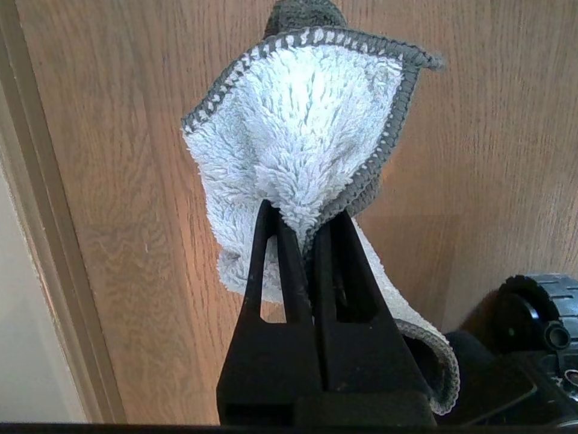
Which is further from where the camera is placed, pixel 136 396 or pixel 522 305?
pixel 136 396

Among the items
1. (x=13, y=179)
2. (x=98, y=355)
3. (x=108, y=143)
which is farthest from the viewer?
(x=98, y=355)

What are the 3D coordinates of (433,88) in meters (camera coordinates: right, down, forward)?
(0.164, -0.146, 0.456)

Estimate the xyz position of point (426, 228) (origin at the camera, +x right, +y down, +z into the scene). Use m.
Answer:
(0.181, 0.016, 0.529)

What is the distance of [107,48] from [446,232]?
469mm

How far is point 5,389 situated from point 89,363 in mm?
149

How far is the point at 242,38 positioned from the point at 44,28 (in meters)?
0.209

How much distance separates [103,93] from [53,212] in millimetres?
151

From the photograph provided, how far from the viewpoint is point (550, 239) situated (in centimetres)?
54.2

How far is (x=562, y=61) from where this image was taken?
45.2 centimetres

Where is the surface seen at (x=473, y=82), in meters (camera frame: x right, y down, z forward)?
(0.209, -0.153, 0.456)

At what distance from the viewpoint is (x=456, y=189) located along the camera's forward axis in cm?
50.8

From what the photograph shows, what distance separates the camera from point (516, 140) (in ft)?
1.592

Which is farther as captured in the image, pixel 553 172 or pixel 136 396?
pixel 136 396

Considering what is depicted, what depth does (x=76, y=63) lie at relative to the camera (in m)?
0.415

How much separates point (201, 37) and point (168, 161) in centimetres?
14.6

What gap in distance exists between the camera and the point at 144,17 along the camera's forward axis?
0.405 metres

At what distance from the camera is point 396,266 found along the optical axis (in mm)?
549

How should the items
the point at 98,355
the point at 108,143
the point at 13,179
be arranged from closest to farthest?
the point at 13,179 → the point at 108,143 → the point at 98,355

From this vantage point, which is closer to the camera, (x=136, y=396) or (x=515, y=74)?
(x=515, y=74)

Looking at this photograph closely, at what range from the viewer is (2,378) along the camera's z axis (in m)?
0.380

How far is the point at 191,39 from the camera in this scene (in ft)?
1.372

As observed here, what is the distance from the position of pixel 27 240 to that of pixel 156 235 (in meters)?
0.147
